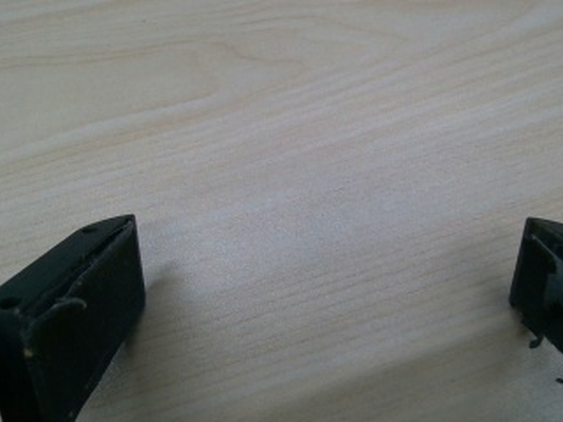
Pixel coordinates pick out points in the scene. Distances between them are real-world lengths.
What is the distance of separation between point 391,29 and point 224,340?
0.400ft

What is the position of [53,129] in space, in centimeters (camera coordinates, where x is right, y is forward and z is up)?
(-7.3, 12.4, 2.6)

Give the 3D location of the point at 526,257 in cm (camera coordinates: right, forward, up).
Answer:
(5.2, 7.9, -1.0)

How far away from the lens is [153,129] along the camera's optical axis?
0.403 feet

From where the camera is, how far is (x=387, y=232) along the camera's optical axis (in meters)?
0.104

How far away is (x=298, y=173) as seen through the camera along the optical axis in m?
0.114

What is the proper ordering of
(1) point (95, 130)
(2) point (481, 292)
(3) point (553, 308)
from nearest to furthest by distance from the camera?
(3) point (553, 308) → (2) point (481, 292) → (1) point (95, 130)

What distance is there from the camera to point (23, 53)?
140 millimetres

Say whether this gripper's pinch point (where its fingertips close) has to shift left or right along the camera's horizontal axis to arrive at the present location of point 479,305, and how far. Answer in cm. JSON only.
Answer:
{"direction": "right", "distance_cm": 3.7}

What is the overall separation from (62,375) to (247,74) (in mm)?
104

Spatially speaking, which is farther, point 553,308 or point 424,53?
point 424,53

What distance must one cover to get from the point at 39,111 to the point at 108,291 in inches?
3.42

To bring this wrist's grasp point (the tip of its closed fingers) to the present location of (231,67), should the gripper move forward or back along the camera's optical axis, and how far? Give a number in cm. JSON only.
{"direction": "forward", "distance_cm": 2.0}

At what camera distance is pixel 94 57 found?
13.8 cm

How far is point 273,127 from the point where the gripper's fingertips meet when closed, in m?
0.038

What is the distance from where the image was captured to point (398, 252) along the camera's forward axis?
10.2 centimetres

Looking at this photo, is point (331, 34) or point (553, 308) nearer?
point (553, 308)

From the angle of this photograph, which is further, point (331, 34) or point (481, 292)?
point (331, 34)

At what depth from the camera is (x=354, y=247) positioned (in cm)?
10.3

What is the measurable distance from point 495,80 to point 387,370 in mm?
102

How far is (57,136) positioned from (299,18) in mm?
95

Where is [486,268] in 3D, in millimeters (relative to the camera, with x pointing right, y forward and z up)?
(54, 99, -15)

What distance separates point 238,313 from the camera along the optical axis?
9.7cm

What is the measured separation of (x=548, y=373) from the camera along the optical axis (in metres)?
0.087

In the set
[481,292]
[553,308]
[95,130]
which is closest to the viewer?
[553,308]

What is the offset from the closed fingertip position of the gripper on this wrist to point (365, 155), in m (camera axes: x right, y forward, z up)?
(0.013, 0.002, 0.024)

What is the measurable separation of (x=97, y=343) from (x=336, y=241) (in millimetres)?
61
